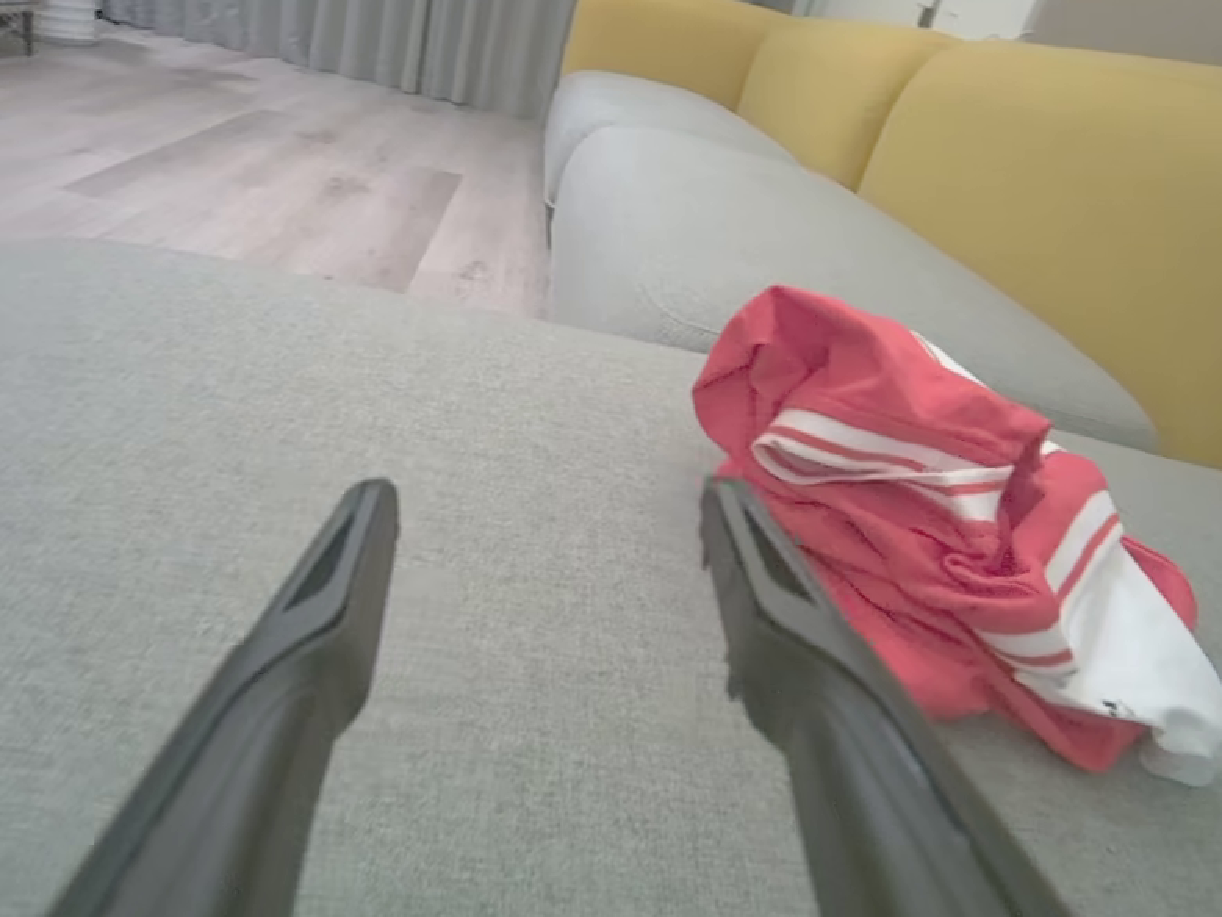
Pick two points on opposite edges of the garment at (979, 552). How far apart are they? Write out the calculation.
True span: about 21.1 cm
Endpoints: (756, 295), (1176, 780)
Span in the image = sqrt((1176 - 756)^2 + (780 - 295)^2) = 642 px
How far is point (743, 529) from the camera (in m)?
0.10
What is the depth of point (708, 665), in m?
0.24
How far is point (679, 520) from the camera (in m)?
0.30
